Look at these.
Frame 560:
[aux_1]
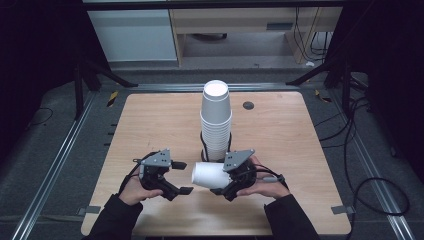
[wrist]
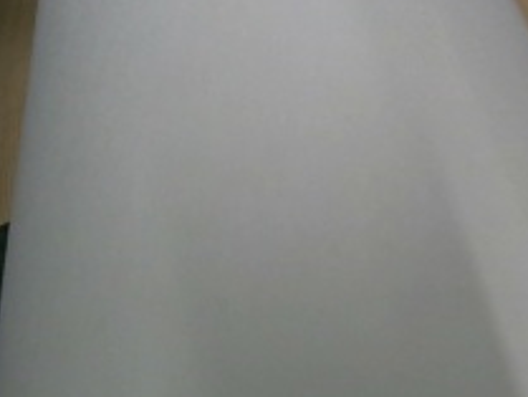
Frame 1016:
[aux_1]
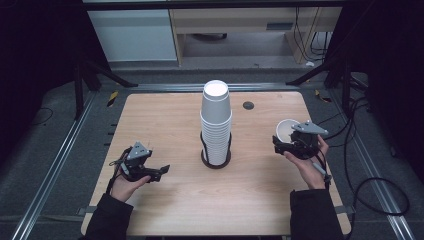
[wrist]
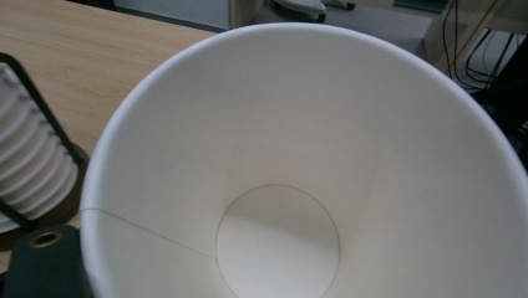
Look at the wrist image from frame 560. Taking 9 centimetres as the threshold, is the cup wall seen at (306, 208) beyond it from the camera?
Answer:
nope
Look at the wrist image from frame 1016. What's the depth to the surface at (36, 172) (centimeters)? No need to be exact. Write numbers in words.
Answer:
nineteen centimetres
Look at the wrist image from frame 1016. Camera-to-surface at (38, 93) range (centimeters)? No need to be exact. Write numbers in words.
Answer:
nineteen centimetres
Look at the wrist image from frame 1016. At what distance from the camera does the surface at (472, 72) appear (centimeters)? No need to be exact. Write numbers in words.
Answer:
one hundred forty centimetres
